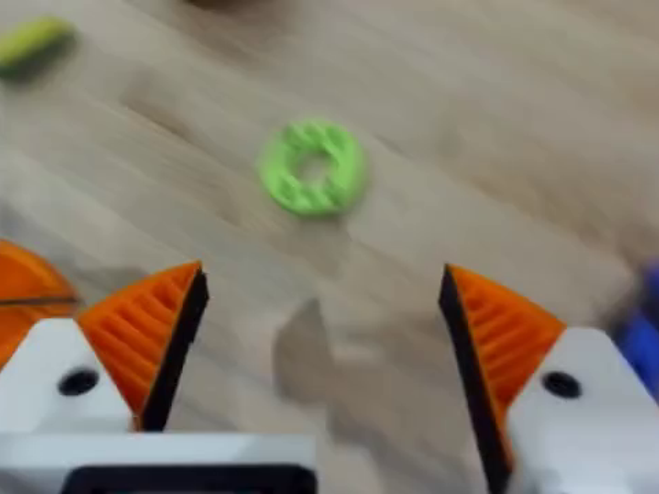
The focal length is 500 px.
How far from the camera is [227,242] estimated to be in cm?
45.2

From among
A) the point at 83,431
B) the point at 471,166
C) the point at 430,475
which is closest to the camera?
the point at 83,431

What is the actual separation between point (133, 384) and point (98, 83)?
43.4 centimetres

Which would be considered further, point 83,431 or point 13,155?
point 13,155

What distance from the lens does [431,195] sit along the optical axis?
45.1 centimetres

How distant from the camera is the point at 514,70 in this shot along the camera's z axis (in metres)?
0.469

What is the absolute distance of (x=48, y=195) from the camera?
468mm

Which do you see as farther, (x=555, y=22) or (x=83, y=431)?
(x=555, y=22)

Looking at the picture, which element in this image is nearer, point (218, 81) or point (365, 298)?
point (365, 298)

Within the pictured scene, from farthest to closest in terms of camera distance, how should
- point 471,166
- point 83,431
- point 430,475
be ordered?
1. point 471,166
2. point 430,475
3. point 83,431

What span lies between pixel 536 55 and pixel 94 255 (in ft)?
1.476

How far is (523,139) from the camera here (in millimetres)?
457

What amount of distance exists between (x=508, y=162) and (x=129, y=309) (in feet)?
1.241

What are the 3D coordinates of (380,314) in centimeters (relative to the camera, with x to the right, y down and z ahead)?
(4.4, 5.9, 43.6)

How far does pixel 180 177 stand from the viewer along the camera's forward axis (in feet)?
1.524

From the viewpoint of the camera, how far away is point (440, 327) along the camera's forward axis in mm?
432

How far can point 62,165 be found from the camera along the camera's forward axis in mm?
473

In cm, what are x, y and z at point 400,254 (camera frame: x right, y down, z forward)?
(6.2, 0.7, 44.3)

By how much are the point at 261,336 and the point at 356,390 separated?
3.66 inches

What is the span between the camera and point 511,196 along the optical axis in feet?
1.469

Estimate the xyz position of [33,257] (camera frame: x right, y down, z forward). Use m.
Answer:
(-0.171, 0.006, 0.283)

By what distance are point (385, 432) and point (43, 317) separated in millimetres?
278
